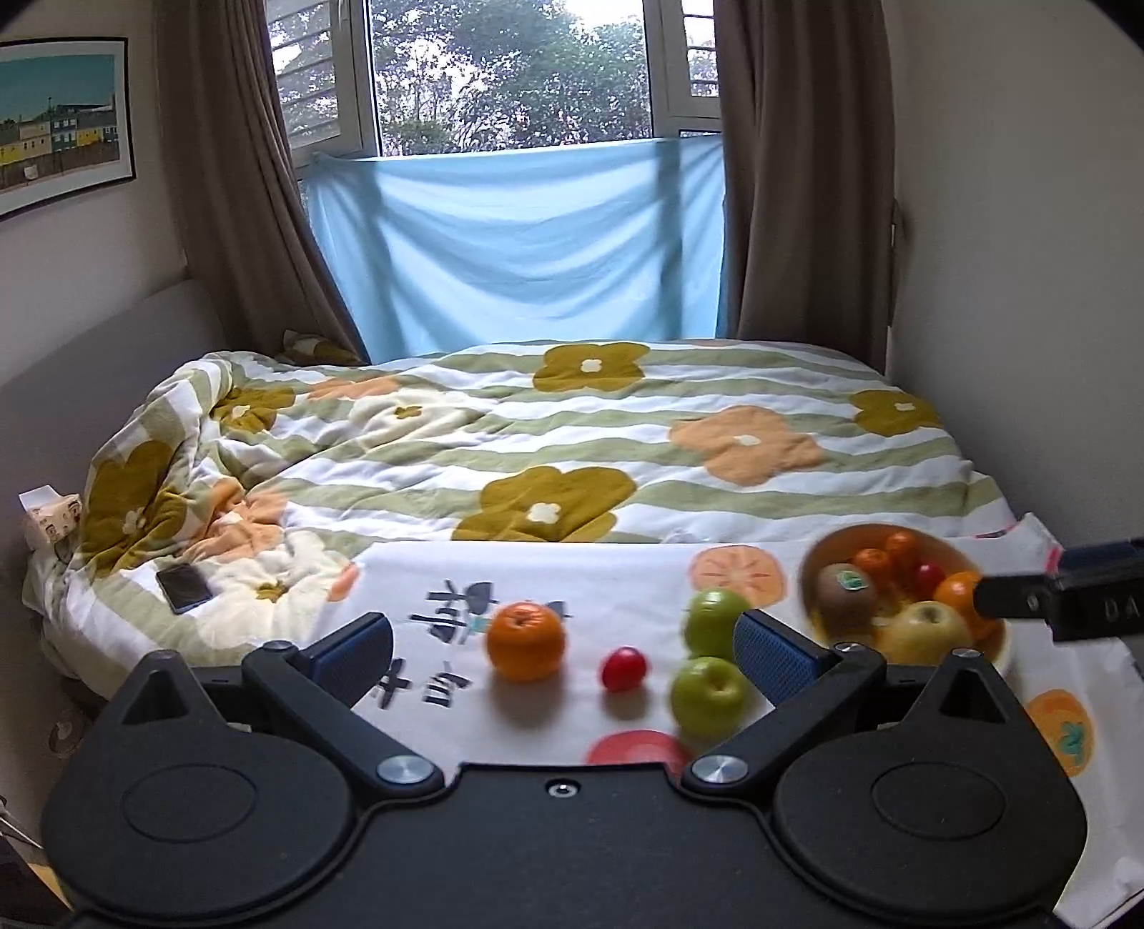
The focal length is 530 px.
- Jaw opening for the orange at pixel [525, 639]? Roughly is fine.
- 6 centimeters
